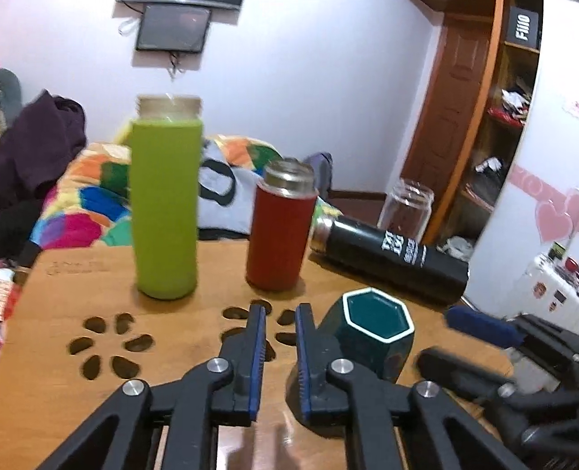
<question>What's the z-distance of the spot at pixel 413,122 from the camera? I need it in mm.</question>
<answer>~2275 millimetres</answer>
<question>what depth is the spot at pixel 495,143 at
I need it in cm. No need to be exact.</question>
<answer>~131 centimetres</answer>
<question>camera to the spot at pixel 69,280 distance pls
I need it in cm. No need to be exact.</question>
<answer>~22 centimetres</answer>
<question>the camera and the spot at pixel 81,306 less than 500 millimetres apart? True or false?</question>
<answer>true</answer>
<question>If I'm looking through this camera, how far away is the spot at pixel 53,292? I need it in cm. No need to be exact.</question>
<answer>~20 centimetres</answer>
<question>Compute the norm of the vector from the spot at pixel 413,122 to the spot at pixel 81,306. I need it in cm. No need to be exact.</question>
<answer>~273 centimetres</answer>
